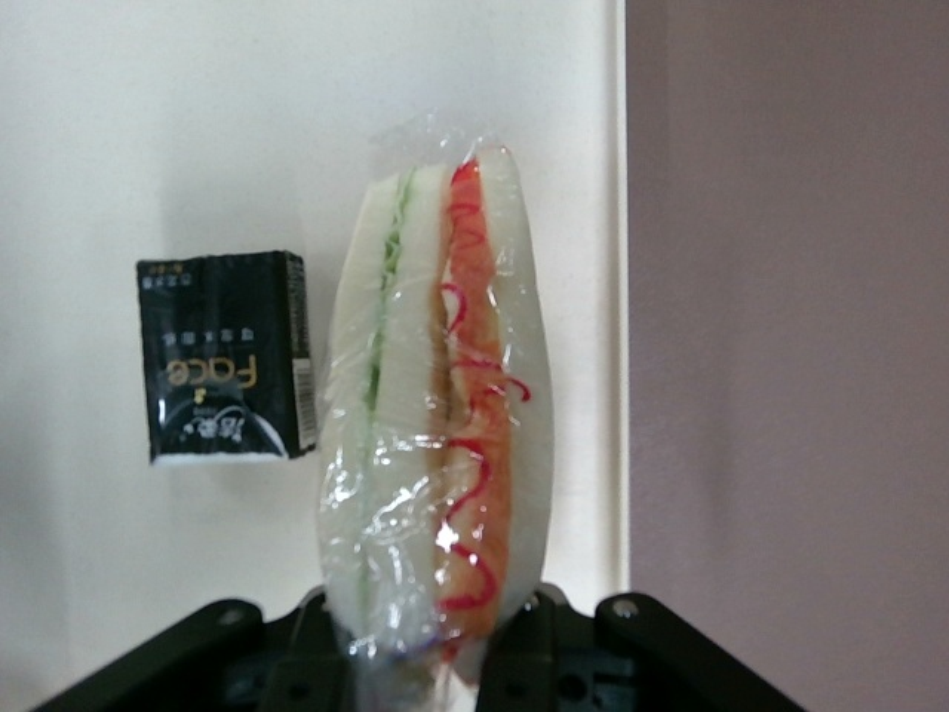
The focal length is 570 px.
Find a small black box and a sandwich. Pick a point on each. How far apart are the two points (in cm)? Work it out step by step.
Small black box: at (227, 358), depth ≈ 19.4 cm
Sandwich: at (438, 430), depth ≈ 10.1 cm
Difference in the image plane ≈ 8.0 cm
Depth difference = 19.4 - 10.1 = 9.3 cm
Total distance = sqrt(difference in the image plane^2 + depth difference^2) = sqrt(8.0^2 + 9.3^2) = 12.3 cm
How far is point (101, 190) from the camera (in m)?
0.224
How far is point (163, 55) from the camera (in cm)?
22.3
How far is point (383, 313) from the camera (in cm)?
10.9
